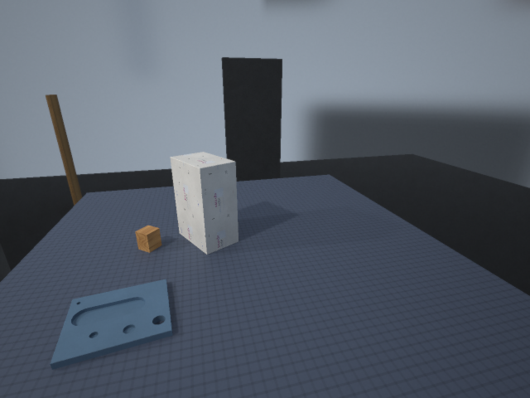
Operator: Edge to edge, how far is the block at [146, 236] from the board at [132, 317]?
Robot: 11.7 cm.
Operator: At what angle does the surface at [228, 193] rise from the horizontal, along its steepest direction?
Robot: 90 deg.
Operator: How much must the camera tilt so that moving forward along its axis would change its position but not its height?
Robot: 21 deg.
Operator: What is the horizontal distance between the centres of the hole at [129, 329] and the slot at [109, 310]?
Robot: 5.6 cm.
